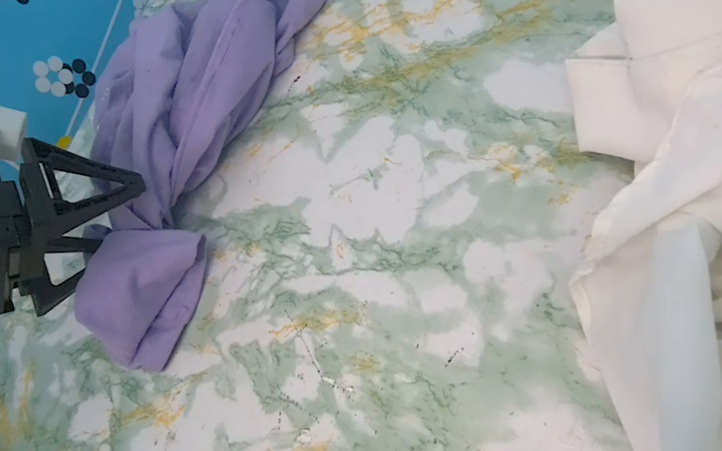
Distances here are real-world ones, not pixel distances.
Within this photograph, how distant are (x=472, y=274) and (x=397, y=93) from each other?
162 millimetres

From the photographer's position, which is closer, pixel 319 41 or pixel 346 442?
pixel 346 442

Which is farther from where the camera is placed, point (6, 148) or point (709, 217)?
point (6, 148)

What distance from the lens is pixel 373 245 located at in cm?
38.2

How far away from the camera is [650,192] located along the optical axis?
0.210 metres

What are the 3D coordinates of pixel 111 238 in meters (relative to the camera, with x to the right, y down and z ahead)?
(-0.207, 0.011, 0.476)

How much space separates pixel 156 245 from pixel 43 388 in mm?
185

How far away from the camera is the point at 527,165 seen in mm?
342

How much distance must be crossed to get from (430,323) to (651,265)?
0.486 feet

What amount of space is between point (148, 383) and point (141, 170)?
0.572ft

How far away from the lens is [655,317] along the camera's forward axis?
0.622 feet

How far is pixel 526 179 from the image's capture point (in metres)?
0.339

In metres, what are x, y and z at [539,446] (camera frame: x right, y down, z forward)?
(0.094, 0.108, 0.278)

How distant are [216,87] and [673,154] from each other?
0.386 metres

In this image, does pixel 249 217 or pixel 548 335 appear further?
pixel 249 217

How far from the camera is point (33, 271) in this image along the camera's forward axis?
39.7 centimetres

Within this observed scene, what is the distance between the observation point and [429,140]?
0.392 metres

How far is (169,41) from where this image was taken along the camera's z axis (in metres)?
0.536

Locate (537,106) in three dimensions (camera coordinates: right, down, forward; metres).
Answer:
(0.119, -0.074, 0.355)

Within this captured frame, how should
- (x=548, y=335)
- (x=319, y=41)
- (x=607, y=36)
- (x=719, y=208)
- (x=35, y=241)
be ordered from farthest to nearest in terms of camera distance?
(x=319, y=41), (x=35, y=241), (x=607, y=36), (x=548, y=335), (x=719, y=208)

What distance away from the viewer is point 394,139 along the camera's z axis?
41.0cm

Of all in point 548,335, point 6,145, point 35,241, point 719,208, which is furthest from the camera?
point 6,145

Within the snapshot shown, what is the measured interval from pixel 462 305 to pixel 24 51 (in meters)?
0.652
